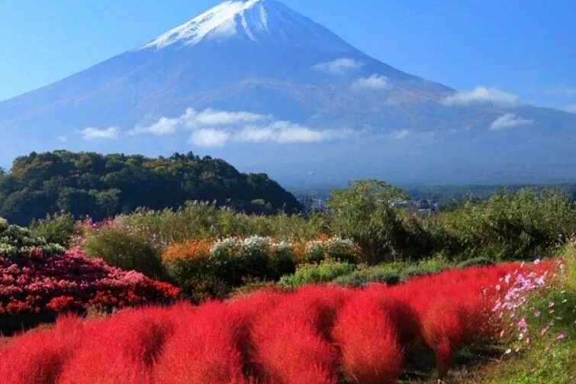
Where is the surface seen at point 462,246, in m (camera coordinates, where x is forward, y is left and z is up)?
(18.36, -4.08, -1.29)

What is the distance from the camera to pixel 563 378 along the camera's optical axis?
554cm

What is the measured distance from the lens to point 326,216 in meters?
20.7

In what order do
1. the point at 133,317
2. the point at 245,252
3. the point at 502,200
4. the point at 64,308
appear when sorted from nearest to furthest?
1. the point at 133,317
2. the point at 64,308
3. the point at 245,252
4. the point at 502,200

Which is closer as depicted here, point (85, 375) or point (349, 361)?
point (85, 375)

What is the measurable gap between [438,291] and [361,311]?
199cm

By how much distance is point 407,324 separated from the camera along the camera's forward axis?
7.68 meters

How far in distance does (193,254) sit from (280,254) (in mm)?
2013

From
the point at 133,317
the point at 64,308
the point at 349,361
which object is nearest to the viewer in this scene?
the point at 349,361

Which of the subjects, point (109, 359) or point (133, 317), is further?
point (133, 317)

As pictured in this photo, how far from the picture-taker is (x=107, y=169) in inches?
1518

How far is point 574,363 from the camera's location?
5.80 m

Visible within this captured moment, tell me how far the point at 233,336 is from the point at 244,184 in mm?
34969

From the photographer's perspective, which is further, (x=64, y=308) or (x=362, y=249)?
(x=362, y=249)

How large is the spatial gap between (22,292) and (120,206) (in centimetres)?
2376

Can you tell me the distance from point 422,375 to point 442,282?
139 inches

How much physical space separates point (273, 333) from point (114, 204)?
28595 mm

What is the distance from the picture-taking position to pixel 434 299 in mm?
7868

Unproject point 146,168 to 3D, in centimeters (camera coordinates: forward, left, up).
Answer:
(3969, 731, 122)

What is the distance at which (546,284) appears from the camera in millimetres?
6538

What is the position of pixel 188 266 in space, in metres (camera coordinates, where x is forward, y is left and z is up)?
(15.24, 1.97, -1.47)

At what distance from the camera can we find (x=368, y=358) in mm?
5683

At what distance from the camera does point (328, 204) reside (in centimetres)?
2112
